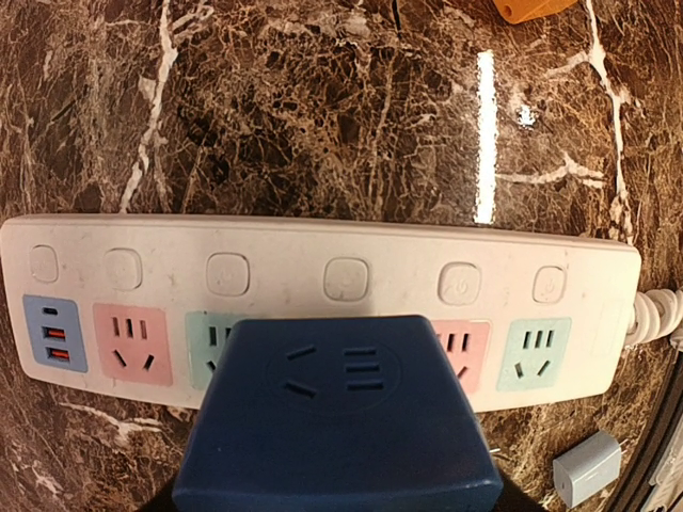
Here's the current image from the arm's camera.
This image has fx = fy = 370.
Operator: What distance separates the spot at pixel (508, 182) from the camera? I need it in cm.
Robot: 15 cm from the camera.
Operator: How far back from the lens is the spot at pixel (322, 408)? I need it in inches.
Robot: That's 3 in.
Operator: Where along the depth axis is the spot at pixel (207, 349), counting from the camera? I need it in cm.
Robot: 13 cm.
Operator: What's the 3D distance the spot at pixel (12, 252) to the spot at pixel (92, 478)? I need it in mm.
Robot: Looks like 163 mm.
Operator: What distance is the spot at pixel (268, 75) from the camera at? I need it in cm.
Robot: About 14 cm.
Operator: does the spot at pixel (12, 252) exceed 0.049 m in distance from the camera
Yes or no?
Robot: yes
